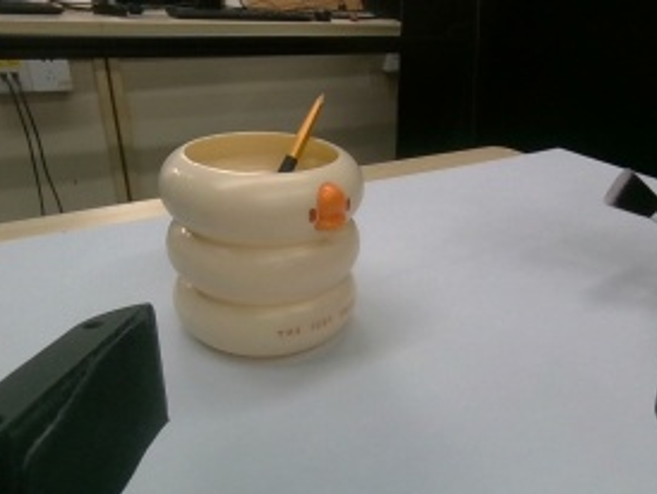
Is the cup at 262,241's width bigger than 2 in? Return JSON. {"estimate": true}
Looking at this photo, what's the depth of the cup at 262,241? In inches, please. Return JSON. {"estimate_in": 9.3}
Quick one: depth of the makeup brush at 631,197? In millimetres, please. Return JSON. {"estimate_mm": 339}
